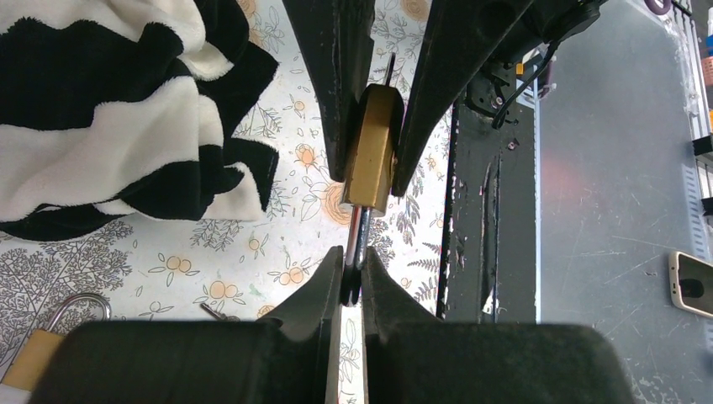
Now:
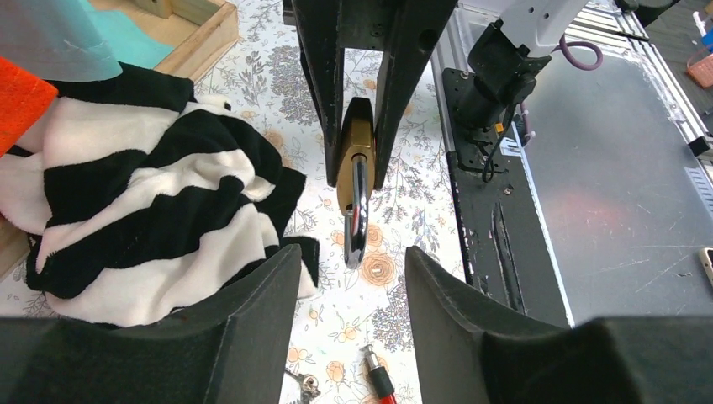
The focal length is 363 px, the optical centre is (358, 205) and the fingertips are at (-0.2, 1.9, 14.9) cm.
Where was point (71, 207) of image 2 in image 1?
out of view
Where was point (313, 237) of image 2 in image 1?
[272, 147]
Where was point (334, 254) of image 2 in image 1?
[295, 174]
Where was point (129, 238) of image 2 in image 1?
out of view
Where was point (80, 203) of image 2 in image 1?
out of view
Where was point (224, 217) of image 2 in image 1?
[142, 86]
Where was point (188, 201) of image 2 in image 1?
[84, 45]
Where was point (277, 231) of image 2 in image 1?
[225, 127]
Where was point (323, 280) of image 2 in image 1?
[274, 204]
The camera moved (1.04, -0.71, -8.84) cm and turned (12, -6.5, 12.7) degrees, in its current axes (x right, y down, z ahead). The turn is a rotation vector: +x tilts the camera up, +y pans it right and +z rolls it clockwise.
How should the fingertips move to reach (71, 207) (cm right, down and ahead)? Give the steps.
Match in image 1: out of view, so can't triangulate
Depth: about 26.4 cm
Right of the camera: about -21.2 cm
Down from the camera: about 0.1 cm
From the fingertips = (right, down, depth) - fingertips = (-21.2, 0.1, 26.4) - (-0.2, 1.9, 14.9) = (-21.0, -1.8, 11.5) cm
Would closing now pinch that exact spot? no
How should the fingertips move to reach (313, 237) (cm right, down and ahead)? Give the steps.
Match in image 1: (272, 147)
Lens distortion: small
With the camera's turn undone = (272, 147) rotated by (-12, 6.5, -12.7) degrees = (313, 239)
Parallax in y = 239 - 237 = 2 px, too small to triangulate
Depth: about 40.7 cm
Right of the camera = (x - centre x) * depth / focal length = (313 - 358) * 40.7 / 363 = -5.0 cm
Down from the camera = (y - centre y) * depth / focal length = (237 - 205) * 40.7 / 363 = 3.6 cm
From the fingertips = (right, down, depth) - fingertips = (-5.0, 3.6, 40.7) - (-0.2, 1.9, 14.9) = (-4.8, 1.7, 25.8) cm
Would closing now pinch that exact spot? no
